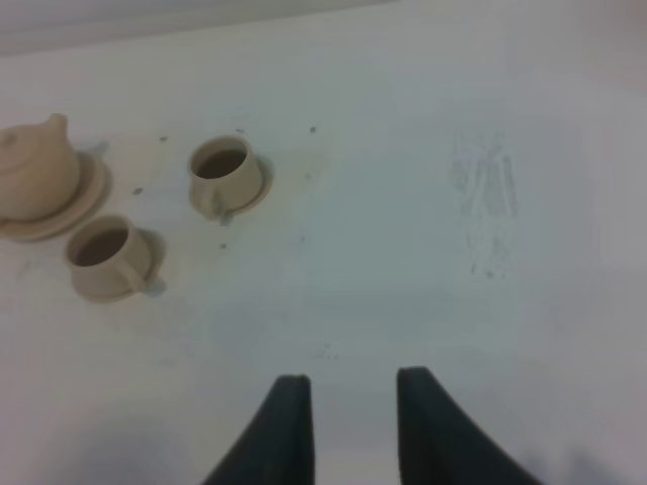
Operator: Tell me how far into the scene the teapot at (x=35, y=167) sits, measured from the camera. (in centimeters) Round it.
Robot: 52 centimeters.
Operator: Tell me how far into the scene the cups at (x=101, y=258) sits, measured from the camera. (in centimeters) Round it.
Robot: 49 centimeters.
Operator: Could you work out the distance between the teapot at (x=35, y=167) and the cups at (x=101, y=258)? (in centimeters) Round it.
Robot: 11 centimeters.
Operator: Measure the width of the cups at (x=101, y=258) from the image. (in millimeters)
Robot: 63 millimeters.
